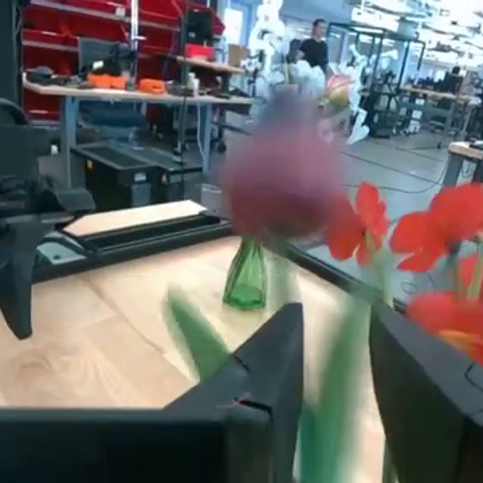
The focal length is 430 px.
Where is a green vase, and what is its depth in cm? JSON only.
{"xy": [244, 295], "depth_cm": 57.0}
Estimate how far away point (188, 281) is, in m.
0.627
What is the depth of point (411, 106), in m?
5.094
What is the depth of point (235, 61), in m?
4.155
